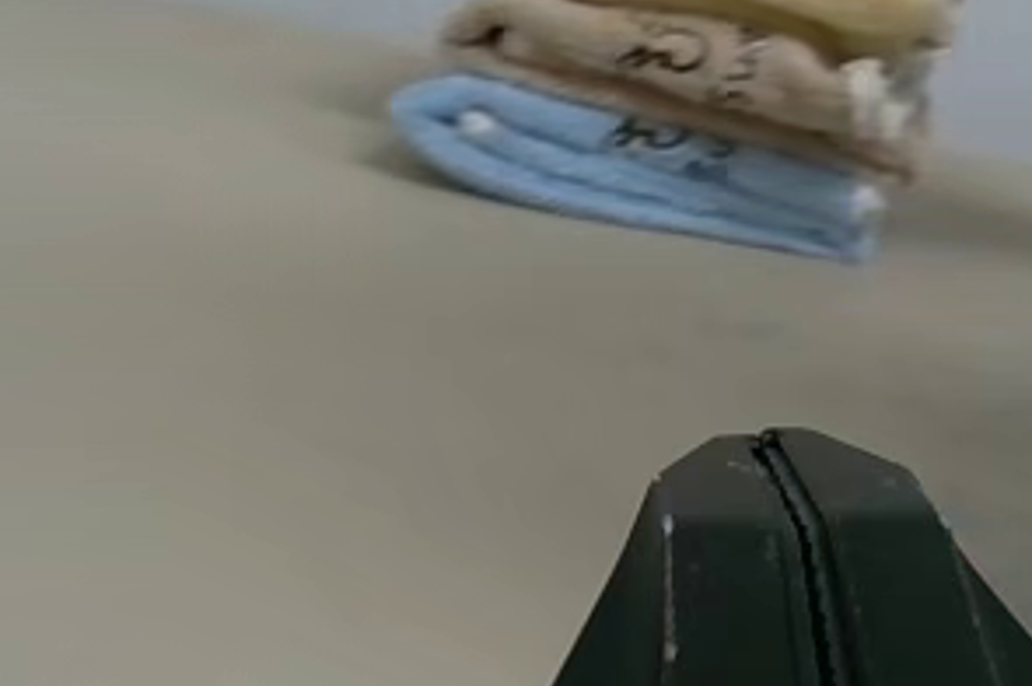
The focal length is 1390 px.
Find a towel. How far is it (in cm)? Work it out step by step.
Pixel: (512, 141)
Edges: (393, 113), (872, 233)
Apparent size = sqrt((872 - 393)**2 + (233 - 113)**2) = 494 px
Physical size ~ 15.4 cm
Depth = focal length * physical size / apparent size = 1390 * 15.4 / 494 = 43.3 cm
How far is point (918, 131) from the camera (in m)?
0.426
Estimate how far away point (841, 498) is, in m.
0.078
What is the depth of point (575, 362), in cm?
32.0
